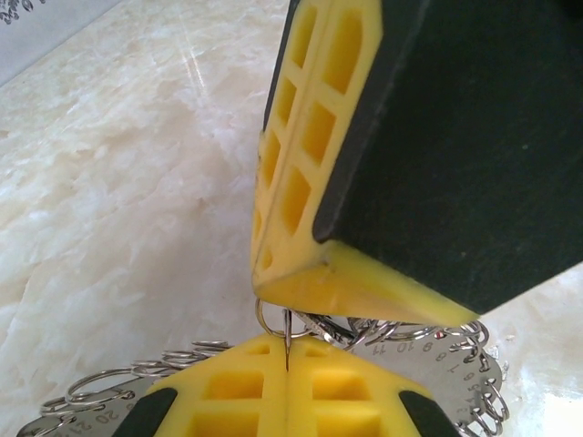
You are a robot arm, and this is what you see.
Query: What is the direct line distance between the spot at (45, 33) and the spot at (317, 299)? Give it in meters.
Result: 0.616 m
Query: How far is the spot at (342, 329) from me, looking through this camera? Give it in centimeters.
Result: 11.6 cm
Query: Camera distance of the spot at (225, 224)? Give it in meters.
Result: 0.269 m
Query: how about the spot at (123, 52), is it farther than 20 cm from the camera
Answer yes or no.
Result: Yes
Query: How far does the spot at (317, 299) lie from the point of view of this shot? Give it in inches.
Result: 2.5 in
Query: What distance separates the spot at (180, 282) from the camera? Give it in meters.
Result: 0.243 m
